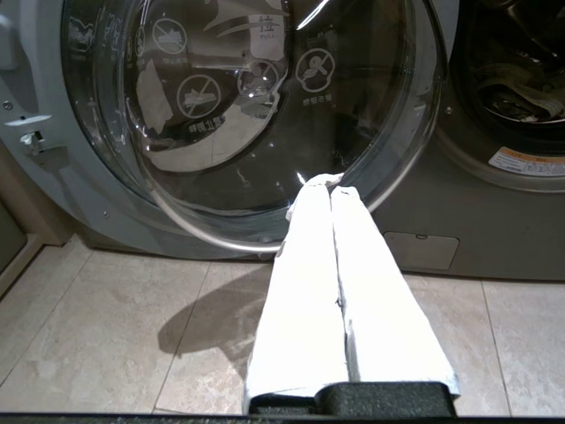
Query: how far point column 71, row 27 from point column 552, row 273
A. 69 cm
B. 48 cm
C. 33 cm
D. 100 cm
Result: D. 100 cm
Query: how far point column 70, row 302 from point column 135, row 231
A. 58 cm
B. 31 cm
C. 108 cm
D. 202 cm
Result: A. 58 cm
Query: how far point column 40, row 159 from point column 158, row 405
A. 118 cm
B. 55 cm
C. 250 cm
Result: B. 55 cm
